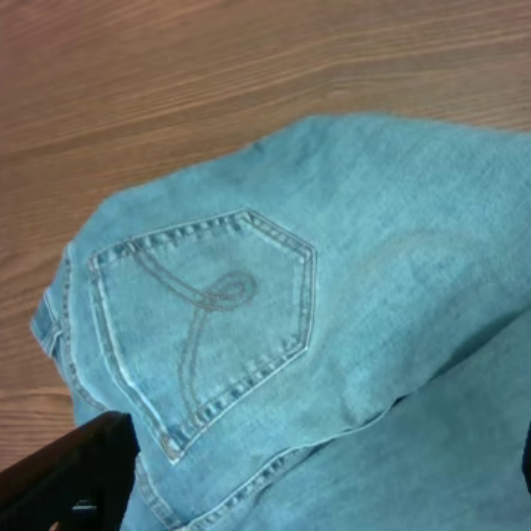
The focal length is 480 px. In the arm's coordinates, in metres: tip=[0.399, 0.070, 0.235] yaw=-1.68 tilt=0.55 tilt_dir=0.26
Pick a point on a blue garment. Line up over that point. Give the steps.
Blue garment: pixel (424, 263)
Going straight down, the gripper lands at: (397, 352)
Error right in the picture: about 0.014 m
Error up in the picture: about 0.049 m
Picture right, in the arm's axes = (cos(yaw), sin(yaw)) = (cos(-1.68), sin(-1.68)) = (-0.109, -0.994)
Picture up, in the arm's axes = (-sin(yaw), cos(yaw)) = (0.994, -0.109)
Move = error right * picture right + error up * picture up = 0.014 * (-0.109, -0.994) + 0.049 * (0.994, -0.109) = (0.047, -0.019) m
New position = tip + move = (0.399, 0.070) + (0.047, -0.019) = (0.446, 0.051) m
Length of the move = sqrt(0.047^2 + (-0.019)^2) = 0.051 m
Lined up before moving (within 0.02 m)? 0.051 >= 0.02, so no
